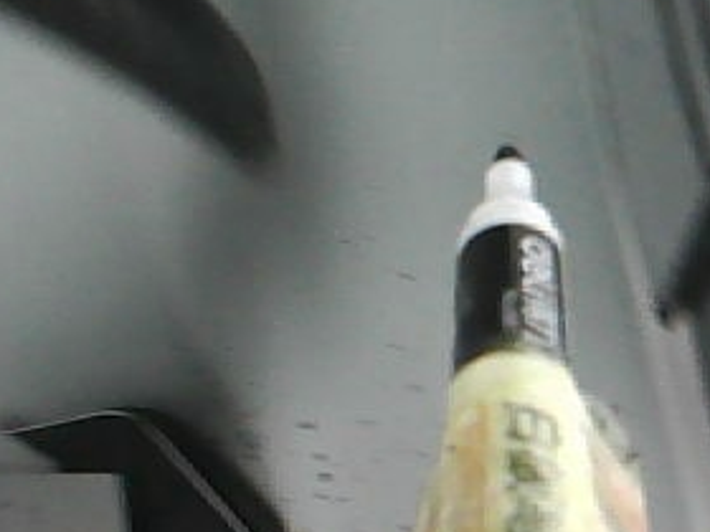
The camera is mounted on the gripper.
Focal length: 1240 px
Estimate the depth separation of the spot at pixel <8, 358> relative to the spot at pixel <181, 513>.
20.9 cm
From where this photo was taken, how far away is the spot at pixel <120, 57>?
13.4 cm
How far does the spot at pixel <379, 330> sit from the spot at pixel <229, 277>?
14.6 cm
Less than 60 cm from the camera: is that where the spot at pixel <168, 386> is?
no
Tell me the distance from the viewpoint to the spot at pixel <379, 330>.
111.0 cm
From the viewpoint of this shot, is the spot at pixel <429, 193> under 200 cm away?
yes
Find the depth of the spot at pixel <229, 277>.
114.5 cm
Measure how far the spot at pixel <168, 386> and the spot at pixel <429, 193> are from each other.
29.1 cm
